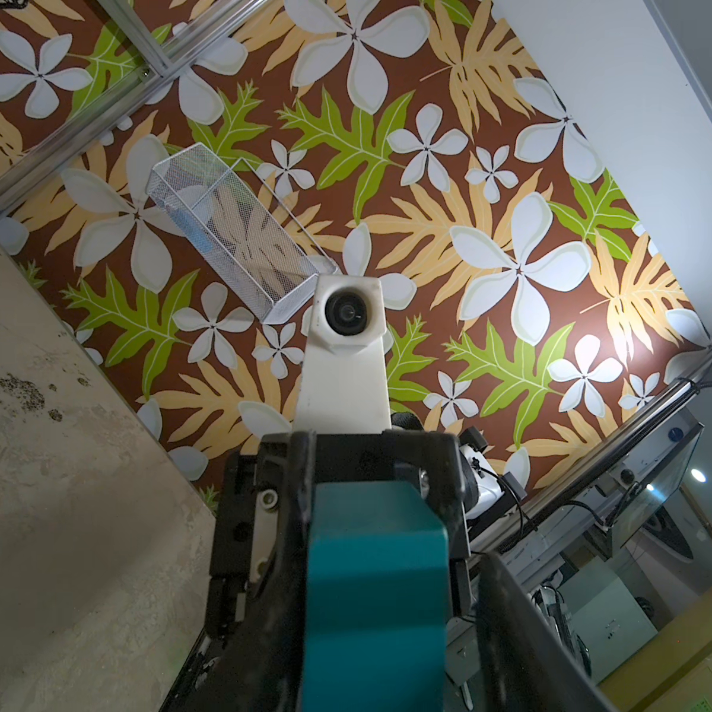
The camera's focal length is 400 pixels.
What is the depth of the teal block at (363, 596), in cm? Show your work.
Physical span ≈ 3.0 cm
Opposite edges: (306, 594), (448, 601)
Span in pixels = √((448 - 306)² + (601 - 594)²) = 142 px
Depth = focal length · physical span / span in pixels = 400 · 3.0 / 142 = 8.5 cm
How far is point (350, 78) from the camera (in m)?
0.736
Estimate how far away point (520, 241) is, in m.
0.767
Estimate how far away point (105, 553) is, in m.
0.475
